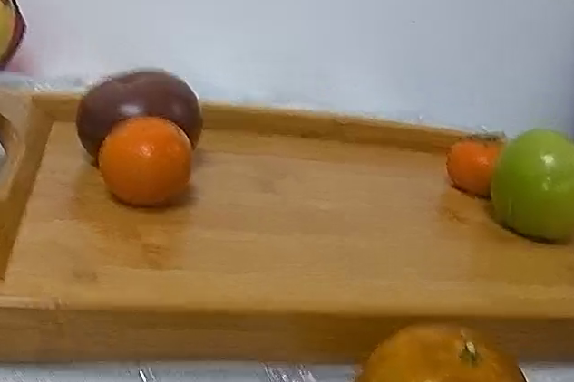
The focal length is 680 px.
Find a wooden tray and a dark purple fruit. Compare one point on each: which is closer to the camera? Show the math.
Wooden tray: at (318, 245), depth ~ 29.7 cm
Dark purple fruit: at (139, 105), depth ~ 32.9 cm
Depths: 29.7 < 32.9
Answer: wooden tray
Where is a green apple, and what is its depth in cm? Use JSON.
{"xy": [542, 186], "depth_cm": 31.9}
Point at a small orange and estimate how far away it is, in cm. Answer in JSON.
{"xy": [468, 166], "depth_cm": 38.2}
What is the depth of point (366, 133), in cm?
45.2
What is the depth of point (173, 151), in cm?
29.7
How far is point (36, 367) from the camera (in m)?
0.20
